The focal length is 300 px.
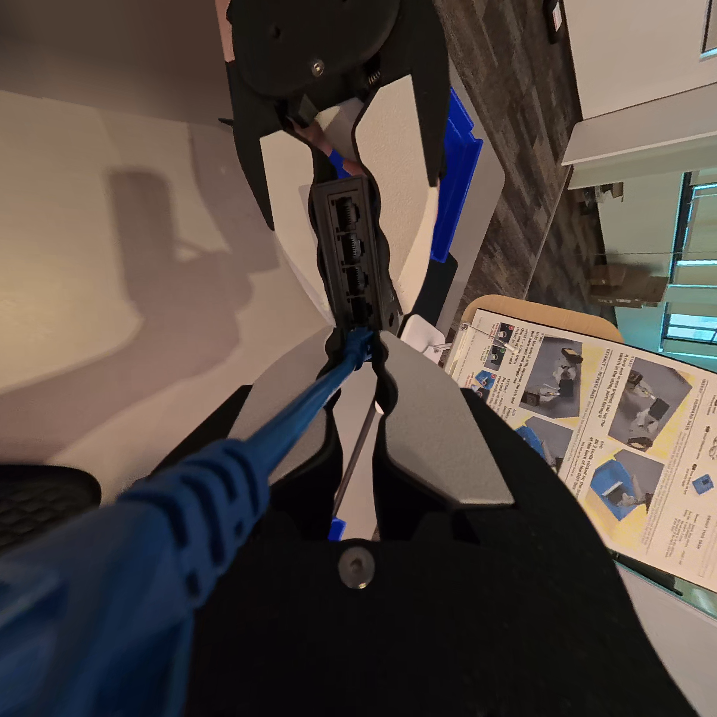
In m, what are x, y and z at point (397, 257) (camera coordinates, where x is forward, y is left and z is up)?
(0.135, -0.018, 0.045)

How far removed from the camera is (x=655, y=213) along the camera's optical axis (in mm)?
3389

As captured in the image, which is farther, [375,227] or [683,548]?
[683,548]

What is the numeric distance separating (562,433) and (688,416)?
0.16m

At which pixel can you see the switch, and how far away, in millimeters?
[351, 256], 137 millimeters

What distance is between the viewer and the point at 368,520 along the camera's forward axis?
712 mm

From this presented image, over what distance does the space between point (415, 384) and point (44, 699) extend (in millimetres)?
87

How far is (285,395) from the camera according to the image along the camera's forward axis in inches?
3.51

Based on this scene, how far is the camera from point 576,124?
2.75 m

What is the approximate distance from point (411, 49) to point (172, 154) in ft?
1.03

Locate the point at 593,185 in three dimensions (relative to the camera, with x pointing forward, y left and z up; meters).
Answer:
(3.065, -2.395, 1.760)

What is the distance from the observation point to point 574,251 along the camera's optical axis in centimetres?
360.9

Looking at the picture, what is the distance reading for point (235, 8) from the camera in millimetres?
124

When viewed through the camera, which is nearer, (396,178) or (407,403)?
(407,403)

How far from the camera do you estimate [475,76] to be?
5.577 ft

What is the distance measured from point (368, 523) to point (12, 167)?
789 millimetres

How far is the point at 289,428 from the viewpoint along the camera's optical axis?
76 mm

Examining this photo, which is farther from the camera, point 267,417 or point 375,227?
point 375,227

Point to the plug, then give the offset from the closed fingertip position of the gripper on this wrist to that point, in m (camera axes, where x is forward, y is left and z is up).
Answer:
[359, 343], offset (-0.014, -0.001, -0.004)

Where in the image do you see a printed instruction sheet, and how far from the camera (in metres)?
(582, 419), 0.451 metres
